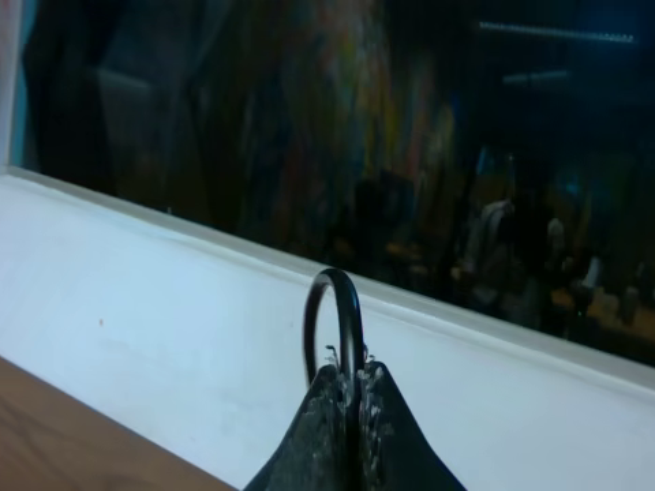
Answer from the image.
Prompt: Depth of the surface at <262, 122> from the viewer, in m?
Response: The estimated depth of the surface at <262, 122> from the camera is 0.709 meters.

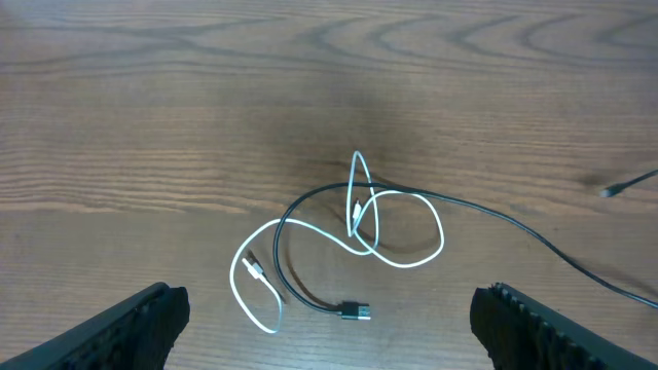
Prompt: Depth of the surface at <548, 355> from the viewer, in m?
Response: The estimated depth of the surface at <548, 355> from the camera is 0.066 meters.

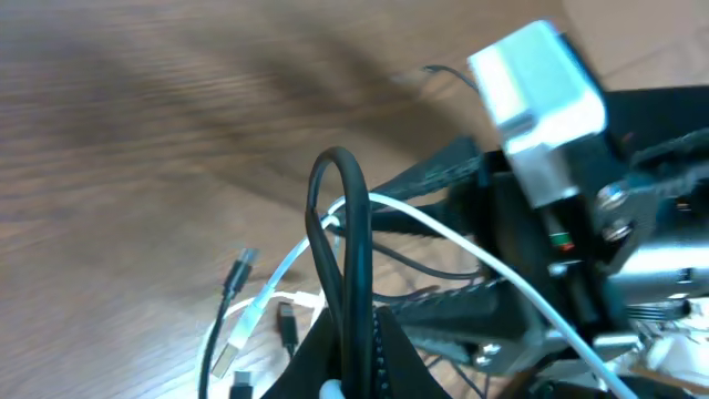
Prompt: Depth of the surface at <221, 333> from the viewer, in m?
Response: The estimated depth of the surface at <221, 333> from the camera is 0.316 meters.

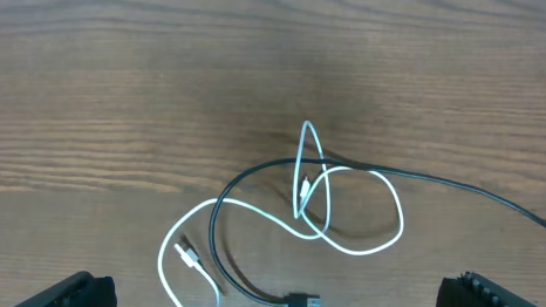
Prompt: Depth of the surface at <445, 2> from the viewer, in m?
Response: The estimated depth of the surface at <445, 2> from the camera is 0.450 meters.

